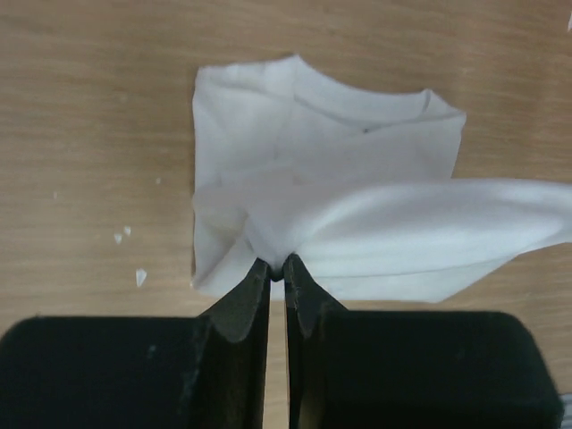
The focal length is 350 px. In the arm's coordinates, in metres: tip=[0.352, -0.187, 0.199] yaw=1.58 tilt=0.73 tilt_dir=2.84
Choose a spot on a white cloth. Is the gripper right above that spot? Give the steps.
White cloth: at (320, 169)
Going straight down, the gripper lands at: (226, 200)
Gap right in the image ≈ 0.088 m
Gap up in the image ≈ 0.027 m
Image right, in the arm's axes = (cos(yaw), sin(yaw)) = (cos(1.58), sin(1.58)) = (-0.009, 1.000)
Image up, in the arm's axes = (-sin(yaw), cos(yaw)) = (-1.000, -0.009)
Move = gap right × image right + gap up × image up = 0.088 × (-0.009, 1.000) + 0.027 × (-1.000, -0.009) = (-0.028, 0.088) m
New position = tip + move = (0.352, -0.187) + (-0.028, 0.088) = (0.324, -0.099) m
Distance to move = √((-0.028)² + 0.088²) = 0.092 m
Lined up (within 0.02 m)? 0.092 ≥ 0.02, so no
